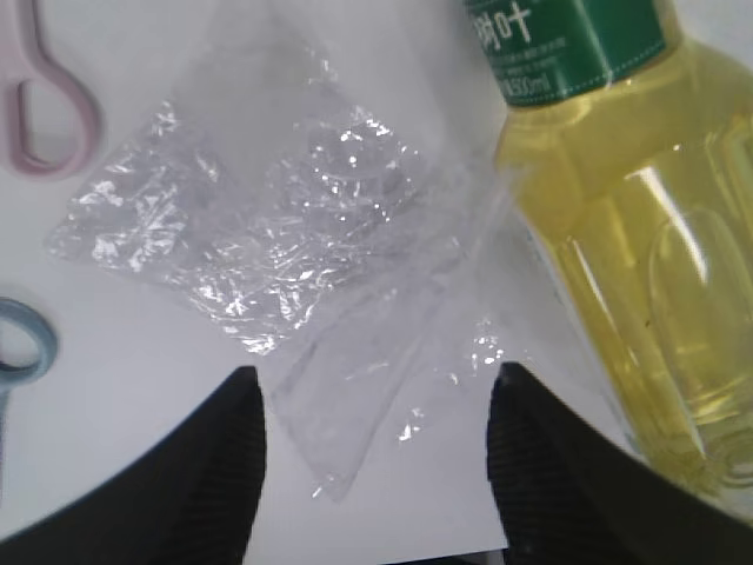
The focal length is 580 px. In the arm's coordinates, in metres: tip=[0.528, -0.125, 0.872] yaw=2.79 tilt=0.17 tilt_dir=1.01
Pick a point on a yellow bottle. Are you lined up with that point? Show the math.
Yellow bottle: pixel (612, 234)
Where the gripper would land: (377, 202)
Error right in the image: about 0.054 m
Error up in the image: about 0.021 m, ignoring height (the point only appears below the landing spot because of the viewpoint)
Image right, in the arm's axes = (cos(yaw), sin(yaw)) = (cos(2.79), sin(2.79)) = (-0.939, 0.344)
Image up, in the arm's axes = (-sin(yaw), cos(yaw)) = (-0.344, -0.939)
Move = error right * image right + error up * image up = 0.054 * (-0.939, 0.344) + 0.021 * (-0.344, -0.939) = (-0.058, -0.001) m
New position = tip + move = (0.528, -0.125) + (-0.058, -0.001) = (0.470, -0.126) m
Length of the move = sqrt((-0.058)^2 + (-0.001)^2) = 0.058 m
Lined up (within 0.02 m)? 0.058 >= 0.02, so no
